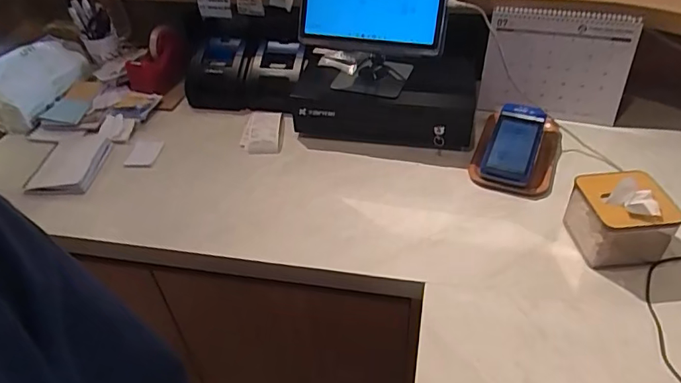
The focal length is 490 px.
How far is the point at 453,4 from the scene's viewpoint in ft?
2.748

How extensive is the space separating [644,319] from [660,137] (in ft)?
1.492

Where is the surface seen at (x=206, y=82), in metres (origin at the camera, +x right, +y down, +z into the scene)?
(-0.287, -0.232, 1.066)

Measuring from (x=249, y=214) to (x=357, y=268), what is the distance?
0.688 ft

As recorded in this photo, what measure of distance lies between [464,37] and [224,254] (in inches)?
23.79

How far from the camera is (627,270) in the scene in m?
0.688

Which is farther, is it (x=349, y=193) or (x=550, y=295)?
(x=349, y=193)

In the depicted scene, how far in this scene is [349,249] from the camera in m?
0.731

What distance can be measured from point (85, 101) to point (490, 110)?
0.848 m

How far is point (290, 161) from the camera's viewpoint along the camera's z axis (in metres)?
0.916

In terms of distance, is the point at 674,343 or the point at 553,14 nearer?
the point at 674,343

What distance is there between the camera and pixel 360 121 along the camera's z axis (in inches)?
36.23

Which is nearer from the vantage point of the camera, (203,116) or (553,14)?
(553,14)

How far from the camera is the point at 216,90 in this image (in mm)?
1062

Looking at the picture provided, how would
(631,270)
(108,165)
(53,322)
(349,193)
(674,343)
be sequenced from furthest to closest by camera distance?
(108,165) → (349,193) → (631,270) → (674,343) → (53,322)

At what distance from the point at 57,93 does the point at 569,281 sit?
1.042 m

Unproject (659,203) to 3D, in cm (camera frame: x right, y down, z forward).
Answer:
(43.7, 1.7, 66.6)

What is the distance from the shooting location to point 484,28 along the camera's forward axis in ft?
3.003

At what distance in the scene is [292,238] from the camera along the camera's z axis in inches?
29.58

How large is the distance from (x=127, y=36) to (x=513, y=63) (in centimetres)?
100.0

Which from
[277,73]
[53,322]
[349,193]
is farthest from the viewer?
[277,73]

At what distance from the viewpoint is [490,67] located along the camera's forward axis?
0.995m

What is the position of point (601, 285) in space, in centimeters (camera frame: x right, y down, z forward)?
(36.0, 13.0, 66.9)
